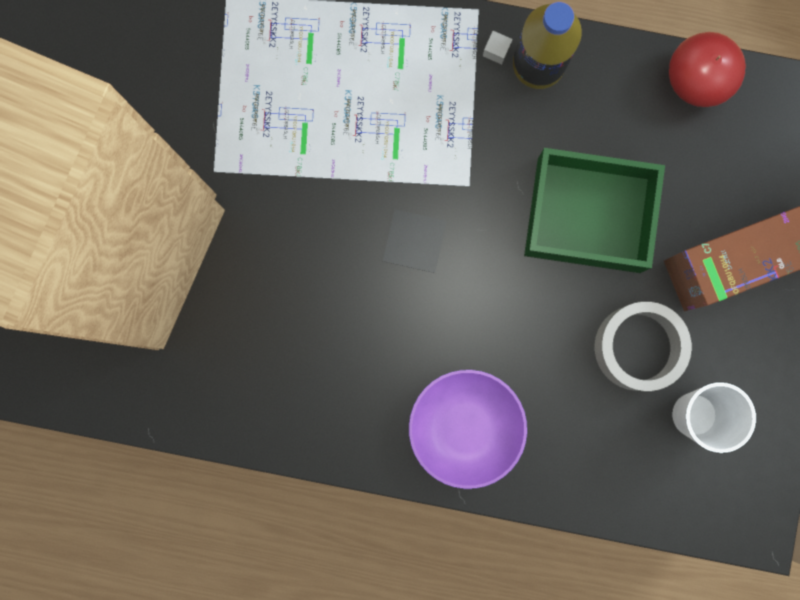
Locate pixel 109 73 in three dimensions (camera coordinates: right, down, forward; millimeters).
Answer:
(-340, -265, 1266)

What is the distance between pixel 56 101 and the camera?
773mm

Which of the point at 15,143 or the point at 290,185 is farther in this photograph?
the point at 290,185

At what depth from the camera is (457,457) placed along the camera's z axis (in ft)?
4.025

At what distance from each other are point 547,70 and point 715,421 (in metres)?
0.438

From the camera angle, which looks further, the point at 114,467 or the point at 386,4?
the point at 114,467

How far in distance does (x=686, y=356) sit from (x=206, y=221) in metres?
0.549

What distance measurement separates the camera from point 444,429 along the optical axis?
1229mm

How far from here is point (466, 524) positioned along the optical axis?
6.643ft

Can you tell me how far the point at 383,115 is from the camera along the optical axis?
4.140 ft

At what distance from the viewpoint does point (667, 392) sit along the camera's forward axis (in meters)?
1.237

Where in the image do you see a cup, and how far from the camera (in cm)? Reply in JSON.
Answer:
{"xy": [716, 417], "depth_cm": 122.6}

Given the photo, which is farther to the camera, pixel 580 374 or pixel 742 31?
pixel 742 31

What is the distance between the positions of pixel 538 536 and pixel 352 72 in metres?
1.084

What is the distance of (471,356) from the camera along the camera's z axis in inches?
48.82

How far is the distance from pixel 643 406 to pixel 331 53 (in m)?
0.546

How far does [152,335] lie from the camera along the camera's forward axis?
1164 mm

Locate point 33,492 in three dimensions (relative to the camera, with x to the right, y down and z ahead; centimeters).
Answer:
(-68.8, 36.1, 203.0)
